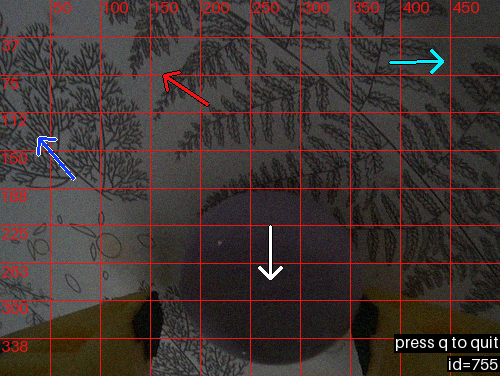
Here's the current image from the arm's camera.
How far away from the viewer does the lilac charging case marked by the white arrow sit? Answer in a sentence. From where the picture was taken, the lilac charging case marked by the white arrow is about 7.4 centimeters away.
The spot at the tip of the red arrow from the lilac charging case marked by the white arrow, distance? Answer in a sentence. The real-world distance between the spot at the tip of the red arrow and the lilac charging case marked by the white arrow is approximately 6.0 centimeters.
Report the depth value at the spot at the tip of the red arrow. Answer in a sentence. The camera sees the spot at the tip of the red arrow at a depth of 8.3 centimeters.
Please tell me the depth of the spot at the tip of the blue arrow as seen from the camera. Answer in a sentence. The estimated depth of the spot at the tip of the blue arrow from the camera is 9.3 centimeters.
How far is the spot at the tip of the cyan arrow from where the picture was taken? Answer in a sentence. In camera coordinates, the spot at the tip of the cyan arrow has a depth of 7.4 centimeters.
